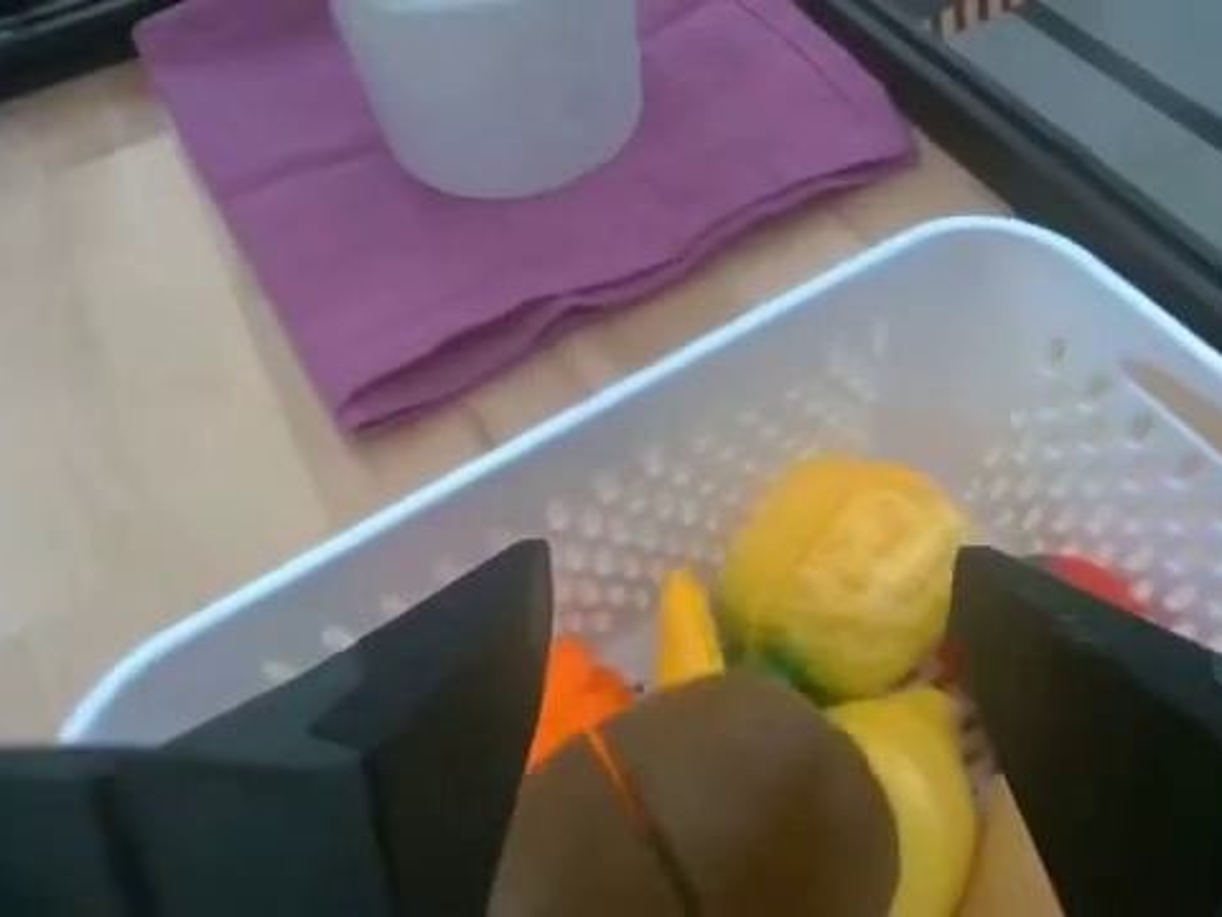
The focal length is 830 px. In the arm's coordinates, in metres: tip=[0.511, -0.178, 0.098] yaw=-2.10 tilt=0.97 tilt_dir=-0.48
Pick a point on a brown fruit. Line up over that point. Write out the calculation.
Brown fruit: at (686, 790)
Spot straight below the gripper: (760, 667)
Offset right in the picture ≈ -0.012 m
Offset up in the picture ≈ -0.020 m
Picture right, in the arm's axes = (cos(yaw), sin(yaw)) = (cos(-2.10), sin(-2.10)) = (-0.505, -0.863)
Picture up, in the arm's axes = (-sin(yaw), cos(yaw)) = (0.863, -0.505)
Move = offset right * picture right + offset up * picture up = -0.012 * (-0.505, -0.863) + (-0.020) * (0.863, -0.505) = (-0.011, 0.020) m
New position = tip + move = (0.511, -0.178) + (-0.011, 0.020) = (0.500, -0.158) m
Distance to move = sqrt((-0.011)^2 + 0.020^2) = 0.023 m
Lined up to begin with (within 0.02 m)? 0.023 >= 0.02, so no
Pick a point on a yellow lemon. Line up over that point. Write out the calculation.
Yellow lemon: at (843, 566)
Spot straight below the gripper: (760, 667)
Offset right in the picture ≈ 0.018 m
Offset up in the picture ≈ 0.030 m
Picture right, in the arm's axes = (cos(yaw), sin(yaw)) = (cos(-2.10), sin(-2.10)) = (-0.505, -0.863)
Picture up, in the arm's axes = (-sin(yaw), cos(yaw)) = (0.863, -0.505)
Move = offset right * picture right + offset up * picture up = 0.018 * (-0.505, -0.863) + 0.030 * (0.863, -0.505) = (0.017, -0.031) m
New position = tip + move = (0.511, -0.178) + (0.017, -0.031) = (0.528, -0.209) m
Distance to move = sqrt(0.017^2 + (-0.031)^2) = 0.035 m
Lined up to begin with (within 0.02 m)? 0.035 >= 0.02, so no
